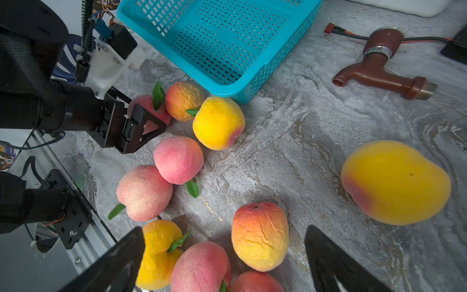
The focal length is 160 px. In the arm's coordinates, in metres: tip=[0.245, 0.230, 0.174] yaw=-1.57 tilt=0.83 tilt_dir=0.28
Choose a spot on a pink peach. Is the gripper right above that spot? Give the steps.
Pink peach: at (202, 269)
Going straight down, the gripper lands at: (252, 220)
Gap right in the picture ≈ -0.060 m
Gap up in the picture ≈ -0.050 m
Picture right, in the arm's axes = (cos(yaw), sin(yaw)) = (cos(-1.57), sin(-1.57)) = (0.001, -1.000)
Picture up, in the arm's axes = (-sin(yaw), cos(yaw)) = (1.000, 0.001)
Move = gap right × picture right + gap up × picture up = -0.060 × (0.001, -1.000) + (-0.050) × (1.000, 0.001) = (-0.050, 0.060) m
New position = tip + move = (0.245, 0.230) + (-0.050, 0.060) = (0.195, 0.290) m
Distance to move = √((-0.050)² + 0.060²) = 0.078 m
Lined up (within 0.02 m)? 0.078 ≥ 0.02, so no
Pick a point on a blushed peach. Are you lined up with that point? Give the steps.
Blushed peach: at (179, 158)
Going straight down, the gripper lands at: (252, 220)
Gap right in the picture ≈ -0.101 m
Gap up in the picture ≈ 0.073 m
Picture right, in the arm's axes = (cos(yaw), sin(yaw)) = (cos(-1.57), sin(-1.57)) = (0.001, -1.000)
Picture up, in the arm's axes = (-sin(yaw), cos(yaw)) = (1.000, 0.001)
Move = gap right × picture right + gap up × picture up = -0.101 × (0.001, -1.000) + 0.073 × (1.000, 0.001) = (0.073, 0.101) m
New position = tip + move = (0.245, 0.230) + (0.073, 0.101) = (0.318, 0.331) m
Distance to move = √(0.073² + 0.101²) = 0.125 m
Lined up (within 0.02 m)? 0.125 ≥ 0.02, so no
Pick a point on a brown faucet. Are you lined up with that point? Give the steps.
Brown faucet: at (367, 72)
Going straight down, the gripper lands at: (252, 220)
Gap right in the picture ≈ 0.165 m
Gap up in the picture ≈ 0.180 m
Picture right, in the arm's axes = (cos(yaw), sin(yaw)) = (cos(-1.57), sin(-1.57)) = (0.001, -1.000)
Picture up, in the arm's axes = (-sin(yaw), cos(yaw)) = (1.000, 0.001)
Move = gap right × picture right + gap up × picture up = 0.165 × (0.001, -1.000) + 0.180 × (1.000, 0.001) = (0.180, -0.165) m
New position = tip + move = (0.245, 0.230) + (0.180, -0.165) = (0.425, 0.065) m
Distance to move = √(0.180² + (-0.165)²) = 0.244 m
Lined up (within 0.02 m)? 0.244 ≥ 0.02, so no
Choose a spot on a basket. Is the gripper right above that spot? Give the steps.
Basket: at (227, 41)
Going straight down, the gripper lands at: (252, 220)
Gap right in the picture ≈ -0.046 m
Gap up in the picture ≈ 0.325 m
Picture right, in the arm's axes = (cos(yaw), sin(yaw)) = (cos(-1.57), sin(-1.57)) = (0.001, -1.000)
Picture up, in the arm's axes = (-sin(yaw), cos(yaw)) = (1.000, 0.001)
Move = gap right × picture right + gap up × picture up = -0.046 × (0.001, -1.000) + 0.325 × (1.000, 0.001) = (0.325, 0.046) m
New position = tip + move = (0.245, 0.230) + (0.325, 0.046) = (0.570, 0.276) m
Distance to move = √(0.325² + 0.046²) = 0.328 m
Lined up (within 0.02 m)? 0.328 ≥ 0.02, so no
